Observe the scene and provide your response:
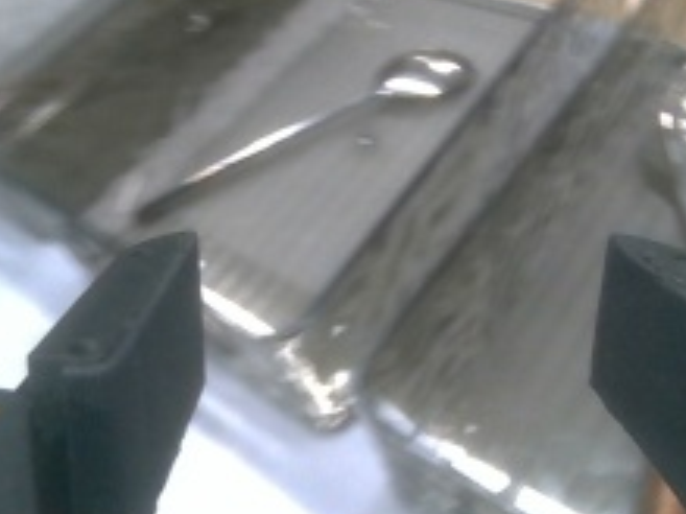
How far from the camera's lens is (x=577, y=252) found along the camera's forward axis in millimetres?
273

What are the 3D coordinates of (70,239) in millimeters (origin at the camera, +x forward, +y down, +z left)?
(274, -7, 110)

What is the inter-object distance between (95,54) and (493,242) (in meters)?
0.199

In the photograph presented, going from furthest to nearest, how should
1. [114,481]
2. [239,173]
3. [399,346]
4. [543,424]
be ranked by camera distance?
[239,173]
[543,424]
[399,346]
[114,481]

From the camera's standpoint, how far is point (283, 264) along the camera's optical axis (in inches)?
11.66

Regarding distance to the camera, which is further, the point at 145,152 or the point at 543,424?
the point at 145,152

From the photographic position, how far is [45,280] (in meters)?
0.317

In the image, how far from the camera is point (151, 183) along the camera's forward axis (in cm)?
33.6

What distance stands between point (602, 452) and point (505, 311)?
2.28 inches

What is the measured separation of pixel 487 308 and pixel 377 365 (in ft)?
0.231

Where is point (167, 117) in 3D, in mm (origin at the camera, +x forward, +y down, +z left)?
(339, -70, 88)

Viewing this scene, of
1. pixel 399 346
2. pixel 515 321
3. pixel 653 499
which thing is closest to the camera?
pixel 399 346

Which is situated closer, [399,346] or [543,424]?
[399,346]

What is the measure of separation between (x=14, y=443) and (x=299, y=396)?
173 millimetres

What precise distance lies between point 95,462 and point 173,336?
2.1 cm

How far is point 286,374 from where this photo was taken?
0.216 metres

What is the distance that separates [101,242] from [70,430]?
0.572ft

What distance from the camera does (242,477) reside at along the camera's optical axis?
246mm

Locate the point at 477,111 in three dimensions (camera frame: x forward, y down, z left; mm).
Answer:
(229, -49, -46)

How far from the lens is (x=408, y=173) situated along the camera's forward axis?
0.315 m

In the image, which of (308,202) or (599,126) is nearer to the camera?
(599,126)

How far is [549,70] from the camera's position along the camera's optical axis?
0.272m

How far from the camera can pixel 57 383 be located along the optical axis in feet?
0.213
